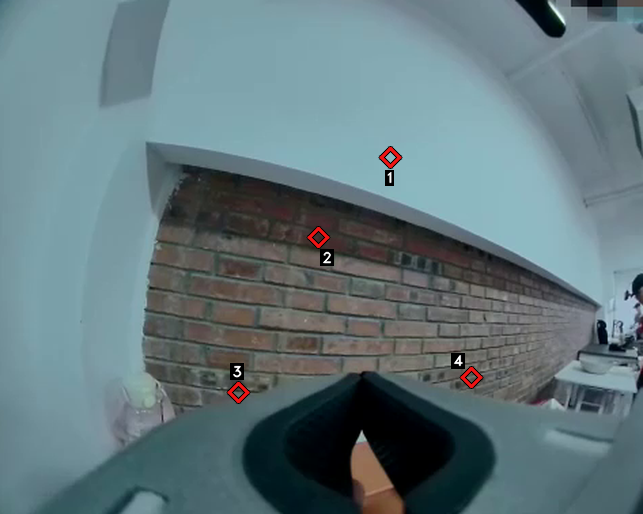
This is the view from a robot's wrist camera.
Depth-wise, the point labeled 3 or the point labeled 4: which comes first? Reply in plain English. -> Closer: the point labeled 3
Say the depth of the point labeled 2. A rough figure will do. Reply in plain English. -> Roughly 586 millimetres.
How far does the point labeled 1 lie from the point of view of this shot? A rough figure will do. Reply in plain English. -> Maybe 509 millimetres.
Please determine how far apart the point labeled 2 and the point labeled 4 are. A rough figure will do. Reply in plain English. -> approx 867 millimetres
